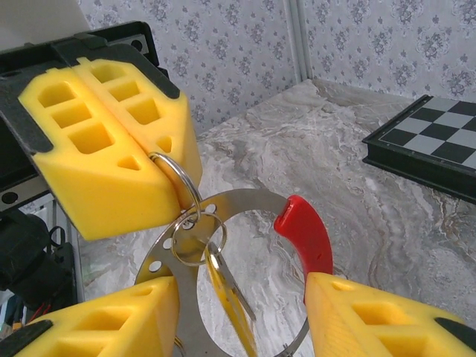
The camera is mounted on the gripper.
My fingers vs the chessboard located at [425, 145]: how far apart, left to right? Answer in centimetres. Use a full sentence.

In the left-right direction, the chessboard located at [425, 145] is displaced from the claw by 27.5 cm right.

Please report the distance between the lens and the chessboard located at [425, 145]. Answer in centimetres. Use a full sentence.

Along the camera's viewing axis, the chessboard located at [425, 145] is 42.4 cm out.

